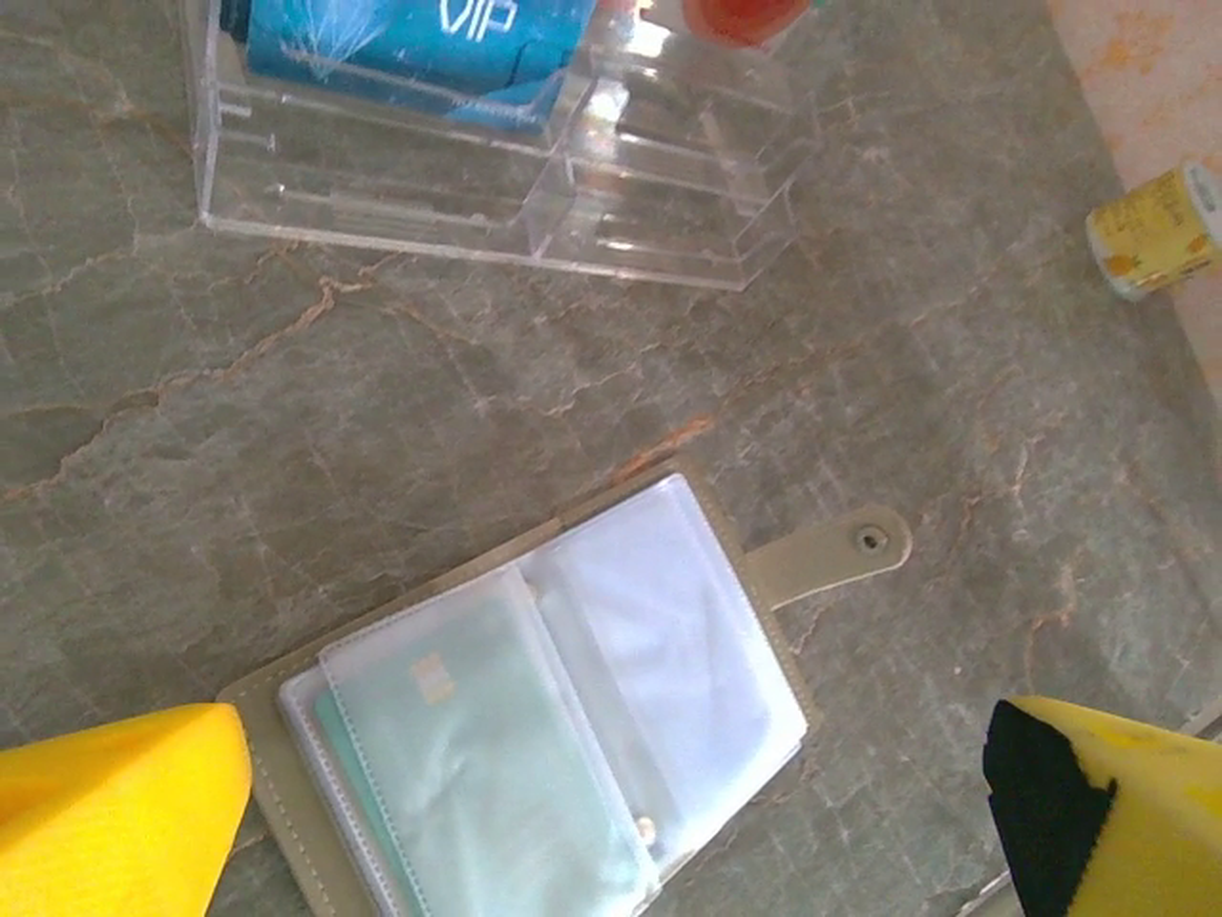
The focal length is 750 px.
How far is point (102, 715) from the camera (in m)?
0.154
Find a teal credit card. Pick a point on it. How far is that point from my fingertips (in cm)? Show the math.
Where the fingertips would meet: pixel (611, 738), depth: about 9.4 cm
Teal credit card: pixel (461, 749), depth: about 18.3 cm
Forward = object depth - fingertip depth = 18.3 - 9.4 = 8.9 cm
Right of the fingertips: about -3.6 cm
Down from the fingertips: about 3.6 cm
Straight-line distance = sqrt(forward^2 + right^2 + down^2) = sqrt(8.9^2 + (-3.6)^2 + 3.6^2) = 10.3 cm
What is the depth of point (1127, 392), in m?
0.486
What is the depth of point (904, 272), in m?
0.378
